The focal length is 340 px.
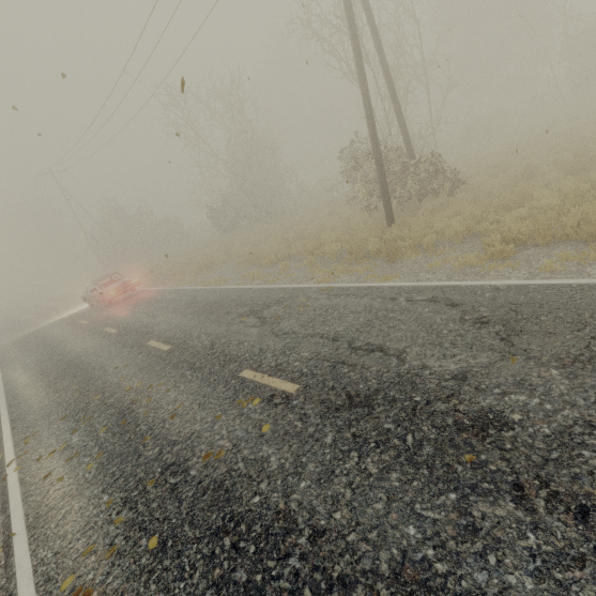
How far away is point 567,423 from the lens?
9.86ft

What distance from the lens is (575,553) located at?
2180mm

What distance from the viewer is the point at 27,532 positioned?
472 centimetres

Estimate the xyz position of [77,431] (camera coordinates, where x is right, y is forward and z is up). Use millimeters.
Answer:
(-4263, 6730, -2603)

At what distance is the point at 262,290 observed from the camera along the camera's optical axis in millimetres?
10801

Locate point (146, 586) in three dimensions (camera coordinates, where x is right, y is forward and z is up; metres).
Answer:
(-1.45, 3.25, -2.76)

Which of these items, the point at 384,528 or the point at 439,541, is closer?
the point at 439,541

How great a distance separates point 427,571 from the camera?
2.42 meters

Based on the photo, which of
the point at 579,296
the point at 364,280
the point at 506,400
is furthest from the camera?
the point at 364,280

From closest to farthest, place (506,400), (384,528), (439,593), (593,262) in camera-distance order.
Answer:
(439,593) → (384,528) → (506,400) → (593,262)

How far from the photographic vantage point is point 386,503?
2998mm

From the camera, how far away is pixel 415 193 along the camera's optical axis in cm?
1263

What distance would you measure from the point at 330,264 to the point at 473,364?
24.3 ft

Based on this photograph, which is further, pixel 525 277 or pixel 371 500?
pixel 525 277

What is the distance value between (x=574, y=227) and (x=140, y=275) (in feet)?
86.5

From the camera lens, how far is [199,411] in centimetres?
560

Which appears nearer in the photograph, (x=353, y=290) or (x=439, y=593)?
(x=439, y=593)

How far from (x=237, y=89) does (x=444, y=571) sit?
2658 centimetres

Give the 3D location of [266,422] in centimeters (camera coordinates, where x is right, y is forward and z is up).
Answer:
(-42, 468, -171)

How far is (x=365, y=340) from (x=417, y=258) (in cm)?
416

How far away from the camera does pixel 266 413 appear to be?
4.85m
